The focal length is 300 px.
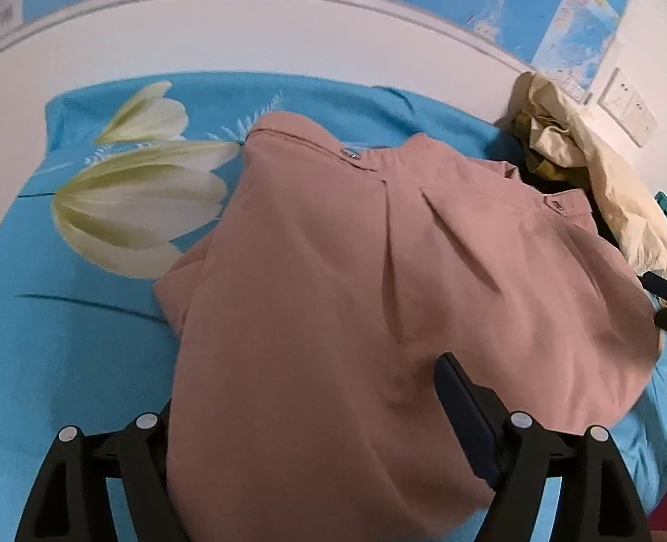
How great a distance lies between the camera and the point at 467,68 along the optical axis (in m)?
0.284

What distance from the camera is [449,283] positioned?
14.6 centimetres

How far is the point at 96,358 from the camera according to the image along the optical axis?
118 mm

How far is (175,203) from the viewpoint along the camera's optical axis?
0.631 ft

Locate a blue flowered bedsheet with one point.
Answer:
[60, 359]

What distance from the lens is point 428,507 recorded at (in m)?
0.086

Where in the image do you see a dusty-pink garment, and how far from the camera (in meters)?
[380, 285], 0.142 meters

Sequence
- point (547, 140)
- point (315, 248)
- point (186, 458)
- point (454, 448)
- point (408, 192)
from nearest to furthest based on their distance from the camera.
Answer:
point (186, 458), point (454, 448), point (315, 248), point (408, 192), point (547, 140)

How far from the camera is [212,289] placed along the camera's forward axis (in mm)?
112

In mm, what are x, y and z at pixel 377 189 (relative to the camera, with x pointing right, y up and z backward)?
(27, 50, -181)

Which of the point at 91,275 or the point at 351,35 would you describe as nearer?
the point at 91,275

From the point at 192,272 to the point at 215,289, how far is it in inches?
1.47

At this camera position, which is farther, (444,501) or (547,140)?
(547,140)

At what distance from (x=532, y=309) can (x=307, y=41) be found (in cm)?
31.2

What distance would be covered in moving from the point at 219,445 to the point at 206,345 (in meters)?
0.035

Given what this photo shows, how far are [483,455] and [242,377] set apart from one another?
7.8cm

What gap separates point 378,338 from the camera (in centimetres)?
12.5

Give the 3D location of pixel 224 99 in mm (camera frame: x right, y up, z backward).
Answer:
(-115, 181, -269)

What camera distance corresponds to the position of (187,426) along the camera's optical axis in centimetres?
7.4
